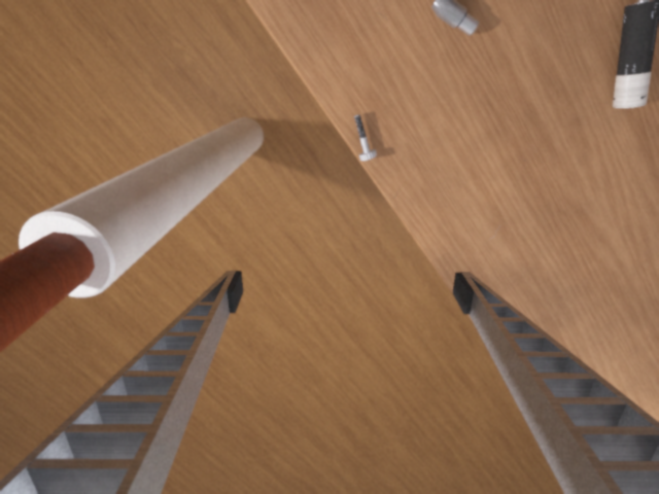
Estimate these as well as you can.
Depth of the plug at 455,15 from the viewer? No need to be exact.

about 29 cm

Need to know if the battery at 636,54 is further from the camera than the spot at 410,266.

nope

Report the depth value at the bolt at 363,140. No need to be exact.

about 33 cm

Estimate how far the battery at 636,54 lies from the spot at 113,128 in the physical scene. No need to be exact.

about 112 cm

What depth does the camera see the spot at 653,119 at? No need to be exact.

about 32 cm

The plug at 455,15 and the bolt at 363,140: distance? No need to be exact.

about 11 cm

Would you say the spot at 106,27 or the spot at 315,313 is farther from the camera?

the spot at 315,313

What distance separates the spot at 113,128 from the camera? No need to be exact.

about 105 cm

